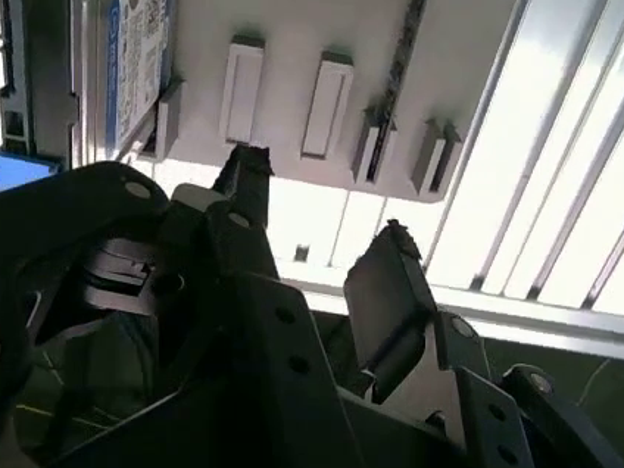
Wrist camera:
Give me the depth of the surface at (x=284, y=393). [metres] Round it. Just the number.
0.07
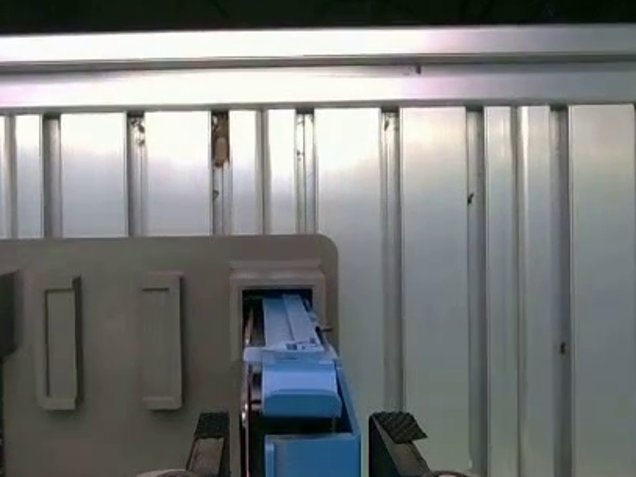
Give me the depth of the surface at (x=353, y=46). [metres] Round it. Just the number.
0.29
